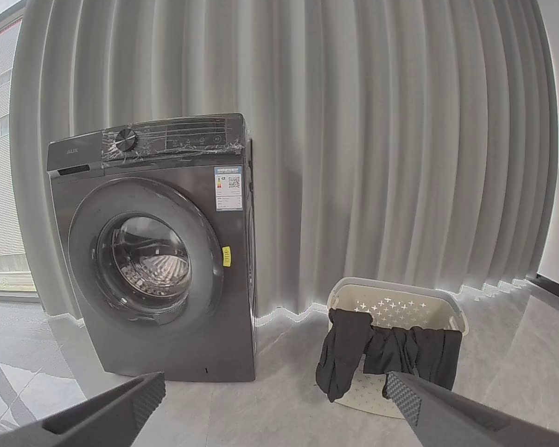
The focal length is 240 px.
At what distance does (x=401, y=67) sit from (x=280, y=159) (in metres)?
0.737

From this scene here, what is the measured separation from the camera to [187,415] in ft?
1.898

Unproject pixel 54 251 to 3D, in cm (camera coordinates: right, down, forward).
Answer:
(-110.2, 10.3, 90.5)

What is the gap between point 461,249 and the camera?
123.0cm

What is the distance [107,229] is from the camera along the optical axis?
0.584 meters

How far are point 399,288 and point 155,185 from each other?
2.563 ft

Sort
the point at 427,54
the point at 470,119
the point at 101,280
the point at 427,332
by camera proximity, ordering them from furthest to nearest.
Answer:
the point at 470,119
the point at 427,54
the point at 101,280
the point at 427,332

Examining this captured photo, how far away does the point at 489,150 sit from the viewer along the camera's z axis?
3.710ft

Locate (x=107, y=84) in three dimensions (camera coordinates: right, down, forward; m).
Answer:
(-0.731, -0.625, 0.840)

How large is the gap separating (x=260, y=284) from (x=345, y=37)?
1.191 meters

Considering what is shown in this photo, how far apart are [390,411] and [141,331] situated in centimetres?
79.9

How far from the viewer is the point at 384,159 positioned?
1.067 metres

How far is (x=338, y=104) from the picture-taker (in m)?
1.017

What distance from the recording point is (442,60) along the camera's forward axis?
3.261ft

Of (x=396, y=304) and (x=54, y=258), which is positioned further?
(x=54, y=258)

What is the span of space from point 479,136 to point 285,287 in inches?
53.88

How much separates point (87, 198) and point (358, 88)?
3.496 ft

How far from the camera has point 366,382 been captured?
1.867ft

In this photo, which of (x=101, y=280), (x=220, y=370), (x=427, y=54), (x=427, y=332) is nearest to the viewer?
(x=427, y=332)

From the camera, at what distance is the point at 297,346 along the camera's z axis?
0.938 meters

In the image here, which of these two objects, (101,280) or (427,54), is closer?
(101,280)

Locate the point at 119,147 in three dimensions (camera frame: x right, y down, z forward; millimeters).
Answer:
(-398, -201, 533)
